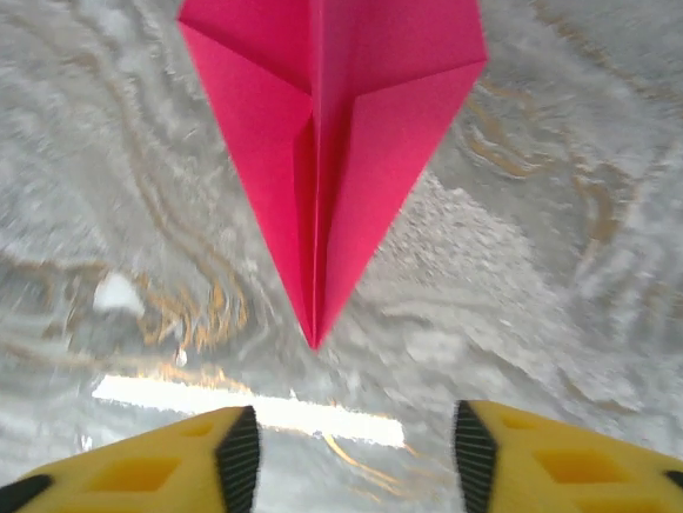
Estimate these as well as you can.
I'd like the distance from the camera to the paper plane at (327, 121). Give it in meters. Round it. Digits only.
0.14

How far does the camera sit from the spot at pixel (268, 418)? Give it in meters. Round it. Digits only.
0.20

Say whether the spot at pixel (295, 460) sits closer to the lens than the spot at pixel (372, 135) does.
No

